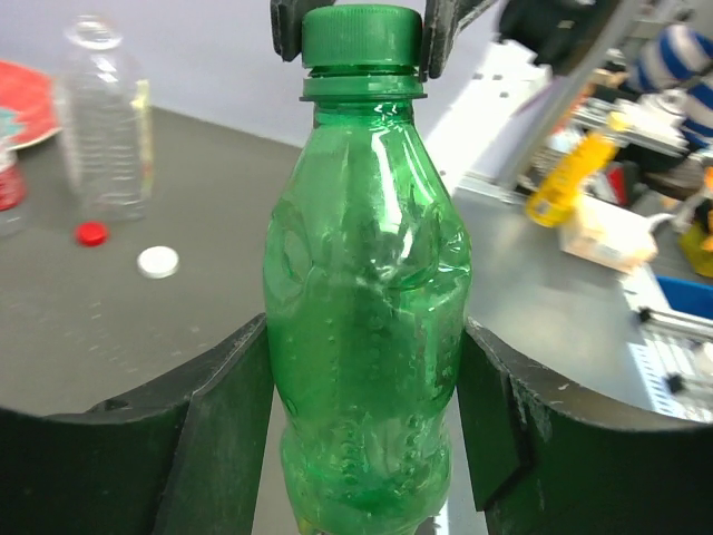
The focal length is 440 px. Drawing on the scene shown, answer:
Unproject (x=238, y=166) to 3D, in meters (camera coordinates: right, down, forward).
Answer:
(-0.193, -0.159, 0.680)

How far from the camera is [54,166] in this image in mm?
571

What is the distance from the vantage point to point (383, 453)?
0.122 metres

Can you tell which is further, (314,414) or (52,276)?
(52,276)

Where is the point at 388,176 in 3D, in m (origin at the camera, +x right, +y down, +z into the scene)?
(0.006, -0.022, 0.107)

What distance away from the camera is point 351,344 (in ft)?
0.364

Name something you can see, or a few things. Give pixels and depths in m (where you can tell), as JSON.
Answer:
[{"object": "red cap", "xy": [90, 233], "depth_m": 0.514}, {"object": "clear bottle", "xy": [106, 117]}, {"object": "green bottle", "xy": [362, 334], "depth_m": 0.109}]

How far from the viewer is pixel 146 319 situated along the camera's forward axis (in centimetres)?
48.0

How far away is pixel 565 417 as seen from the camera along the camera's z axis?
0.066 metres

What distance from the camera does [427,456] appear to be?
129 mm

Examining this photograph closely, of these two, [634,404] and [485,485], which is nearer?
[485,485]

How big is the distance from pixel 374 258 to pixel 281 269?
2.7cm

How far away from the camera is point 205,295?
0.521m

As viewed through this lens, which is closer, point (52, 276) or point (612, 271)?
point (52, 276)

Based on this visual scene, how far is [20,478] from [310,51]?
3.88 inches

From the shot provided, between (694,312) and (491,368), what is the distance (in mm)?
1698

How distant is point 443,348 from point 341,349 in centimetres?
2.8

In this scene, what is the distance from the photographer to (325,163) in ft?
0.354
